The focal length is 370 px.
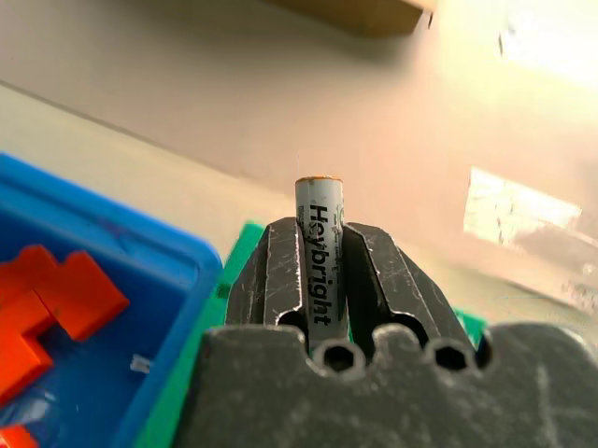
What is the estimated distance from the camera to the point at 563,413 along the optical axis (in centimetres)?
4.6

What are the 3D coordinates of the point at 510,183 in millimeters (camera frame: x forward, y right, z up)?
(292, 173, 32)

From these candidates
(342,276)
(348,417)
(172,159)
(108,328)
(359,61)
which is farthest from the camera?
(359,61)

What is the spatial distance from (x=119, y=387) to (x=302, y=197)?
0.16 metres

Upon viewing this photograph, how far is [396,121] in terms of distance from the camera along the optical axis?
0.980 feet

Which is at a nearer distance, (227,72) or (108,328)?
(108,328)

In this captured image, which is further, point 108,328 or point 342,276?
point 108,328

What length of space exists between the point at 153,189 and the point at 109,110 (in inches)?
2.93

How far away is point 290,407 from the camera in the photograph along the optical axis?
4.7 cm

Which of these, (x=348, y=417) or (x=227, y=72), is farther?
(x=227, y=72)

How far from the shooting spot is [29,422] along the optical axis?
173 millimetres

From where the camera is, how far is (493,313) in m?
0.24

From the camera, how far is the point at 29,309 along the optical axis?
0.19 m

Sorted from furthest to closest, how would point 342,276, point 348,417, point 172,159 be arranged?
1. point 172,159
2. point 342,276
3. point 348,417

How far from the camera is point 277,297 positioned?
0.06m

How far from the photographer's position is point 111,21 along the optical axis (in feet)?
0.95

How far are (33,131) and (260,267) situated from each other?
9.50 inches

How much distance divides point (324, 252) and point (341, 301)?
14 mm

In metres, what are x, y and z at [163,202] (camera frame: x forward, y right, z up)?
(0.230, -0.082, 0.014)

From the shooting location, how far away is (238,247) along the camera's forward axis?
17.5 centimetres

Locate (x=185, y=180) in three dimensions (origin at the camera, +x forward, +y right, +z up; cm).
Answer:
(24.2, -7.2, 2.8)

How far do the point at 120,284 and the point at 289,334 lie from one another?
178 mm

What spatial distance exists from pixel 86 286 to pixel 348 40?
28.5 cm
